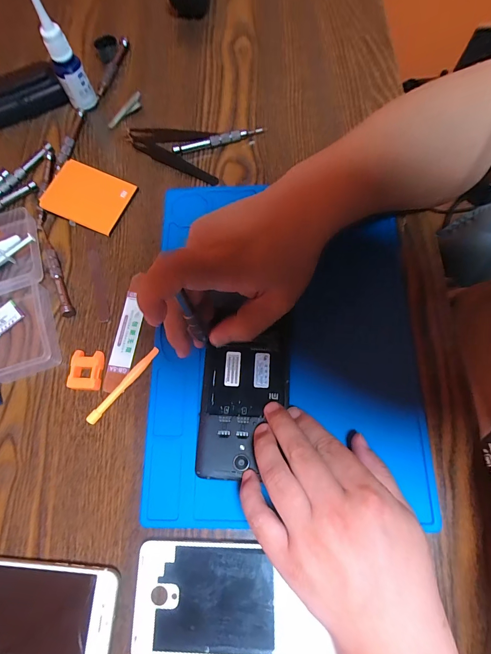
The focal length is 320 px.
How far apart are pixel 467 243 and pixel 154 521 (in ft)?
2.190

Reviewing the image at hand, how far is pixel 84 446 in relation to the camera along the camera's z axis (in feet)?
0.855

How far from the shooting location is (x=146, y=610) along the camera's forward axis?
0.214m

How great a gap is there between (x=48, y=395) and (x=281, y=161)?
33.5 cm

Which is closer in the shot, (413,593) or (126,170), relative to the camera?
(413,593)

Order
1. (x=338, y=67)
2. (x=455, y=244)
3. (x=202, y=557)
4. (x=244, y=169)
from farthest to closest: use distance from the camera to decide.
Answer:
1. (x=455, y=244)
2. (x=338, y=67)
3. (x=244, y=169)
4. (x=202, y=557)

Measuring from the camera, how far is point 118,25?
46.0 centimetres

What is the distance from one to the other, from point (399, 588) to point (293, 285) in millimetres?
195

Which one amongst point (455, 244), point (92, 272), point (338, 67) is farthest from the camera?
point (455, 244)

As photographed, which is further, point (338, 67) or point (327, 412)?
point (338, 67)

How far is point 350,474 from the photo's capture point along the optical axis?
20.3 cm

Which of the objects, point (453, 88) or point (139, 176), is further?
point (139, 176)

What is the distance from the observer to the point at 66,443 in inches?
10.31

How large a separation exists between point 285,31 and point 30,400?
1.672ft

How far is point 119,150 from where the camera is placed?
0.384 meters

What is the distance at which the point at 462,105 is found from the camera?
28.7cm

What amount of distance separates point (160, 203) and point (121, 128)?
0.394 feet

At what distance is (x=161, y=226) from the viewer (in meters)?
0.343

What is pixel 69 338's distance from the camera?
11.71 inches

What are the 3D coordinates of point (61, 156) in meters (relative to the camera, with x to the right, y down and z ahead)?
(-0.201, -0.183, 0.370)

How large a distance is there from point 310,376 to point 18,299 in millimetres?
287

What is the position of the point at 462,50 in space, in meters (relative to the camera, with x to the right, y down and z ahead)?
(0.489, -0.615, 0.807)

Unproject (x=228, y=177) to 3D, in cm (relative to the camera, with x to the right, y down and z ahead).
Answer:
(-1.9, -15.7, 36.4)
